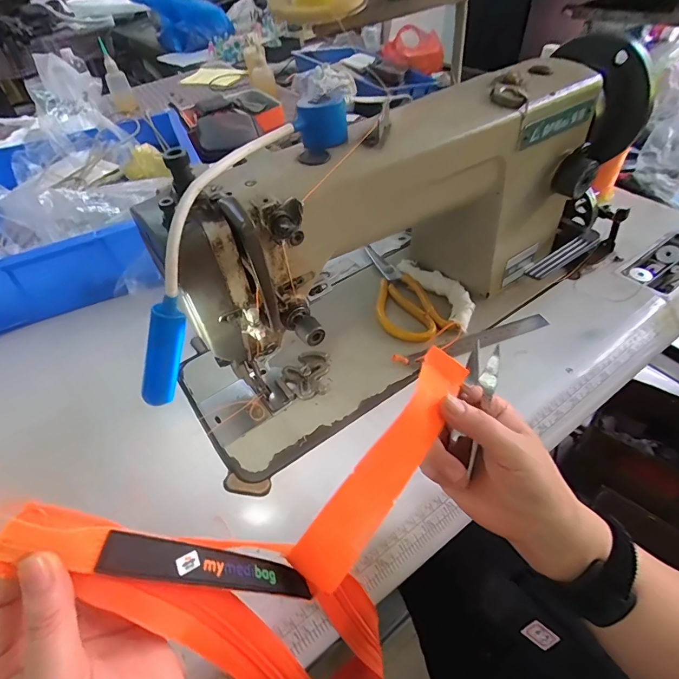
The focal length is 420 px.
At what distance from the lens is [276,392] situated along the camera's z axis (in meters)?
0.431

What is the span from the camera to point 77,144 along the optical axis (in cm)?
90.6

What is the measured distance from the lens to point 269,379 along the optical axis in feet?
1.455

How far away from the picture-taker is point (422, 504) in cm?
35.2

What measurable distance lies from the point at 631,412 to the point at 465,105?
1497 millimetres

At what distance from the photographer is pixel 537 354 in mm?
442

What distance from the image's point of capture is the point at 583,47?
20.19 inches

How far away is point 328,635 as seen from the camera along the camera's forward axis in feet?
1.033

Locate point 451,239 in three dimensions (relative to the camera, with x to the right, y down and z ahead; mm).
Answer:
(132, -119, 491)

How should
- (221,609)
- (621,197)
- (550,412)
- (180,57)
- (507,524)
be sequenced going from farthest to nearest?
(180,57), (621,197), (550,412), (507,524), (221,609)

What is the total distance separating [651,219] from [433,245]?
40.3 centimetres

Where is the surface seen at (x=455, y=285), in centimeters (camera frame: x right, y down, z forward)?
(14.0, -6.6, 50.5)

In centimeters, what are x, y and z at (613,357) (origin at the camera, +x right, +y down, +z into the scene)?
(29.5, 2.0, 44.8)

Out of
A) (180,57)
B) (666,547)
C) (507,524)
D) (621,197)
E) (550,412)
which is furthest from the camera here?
(180,57)

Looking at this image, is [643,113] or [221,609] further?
[643,113]

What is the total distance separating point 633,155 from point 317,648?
2.993 ft

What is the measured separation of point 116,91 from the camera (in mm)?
1334

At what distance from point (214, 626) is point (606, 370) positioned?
16.88 inches

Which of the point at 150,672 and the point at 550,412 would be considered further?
the point at 550,412

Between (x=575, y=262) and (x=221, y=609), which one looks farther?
(x=575, y=262)

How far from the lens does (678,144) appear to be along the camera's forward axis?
68.6 centimetres

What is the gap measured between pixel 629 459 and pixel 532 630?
2.752ft

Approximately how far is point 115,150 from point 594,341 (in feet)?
3.140
